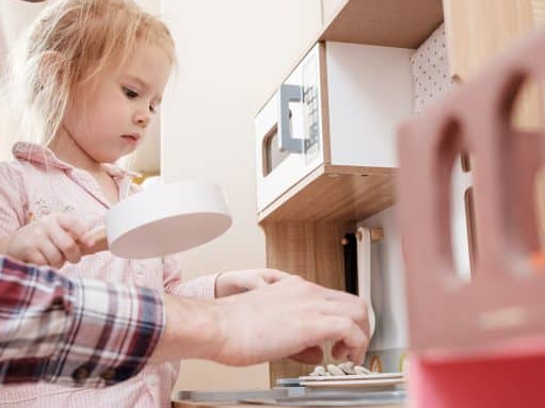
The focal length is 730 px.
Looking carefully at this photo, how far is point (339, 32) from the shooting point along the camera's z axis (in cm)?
134

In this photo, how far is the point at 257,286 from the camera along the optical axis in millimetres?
1193

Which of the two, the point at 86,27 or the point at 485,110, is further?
the point at 86,27

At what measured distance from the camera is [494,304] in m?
0.34

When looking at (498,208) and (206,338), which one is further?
(206,338)

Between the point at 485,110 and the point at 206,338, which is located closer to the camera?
the point at 485,110

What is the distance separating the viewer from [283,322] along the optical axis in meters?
0.68

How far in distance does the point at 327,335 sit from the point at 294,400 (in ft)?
0.69

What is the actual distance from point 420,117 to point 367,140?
3.05 ft

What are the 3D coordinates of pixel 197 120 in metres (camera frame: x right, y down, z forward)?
(-0.18, -0.20, 1.79)

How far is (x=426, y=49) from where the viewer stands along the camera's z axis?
4.53 feet

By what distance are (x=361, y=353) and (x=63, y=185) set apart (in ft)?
2.31

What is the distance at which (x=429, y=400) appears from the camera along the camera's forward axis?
0.41 metres

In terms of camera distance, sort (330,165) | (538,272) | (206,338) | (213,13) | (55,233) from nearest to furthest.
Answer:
(538,272) < (206,338) < (55,233) < (330,165) < (213,13)

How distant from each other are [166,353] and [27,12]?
2.66m

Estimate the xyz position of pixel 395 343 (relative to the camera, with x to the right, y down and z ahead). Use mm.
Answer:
(265, 302, 1575)

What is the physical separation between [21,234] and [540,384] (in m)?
0.75

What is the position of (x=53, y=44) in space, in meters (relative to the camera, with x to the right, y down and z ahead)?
(-0.40, -0.29, 1.36)

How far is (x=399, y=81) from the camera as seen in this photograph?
1.41 meters

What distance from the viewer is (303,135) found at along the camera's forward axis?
4.57ft

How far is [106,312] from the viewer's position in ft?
2.10

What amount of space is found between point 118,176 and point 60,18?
31 centimetres

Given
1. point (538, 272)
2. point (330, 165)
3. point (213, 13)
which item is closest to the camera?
point (538, 272)
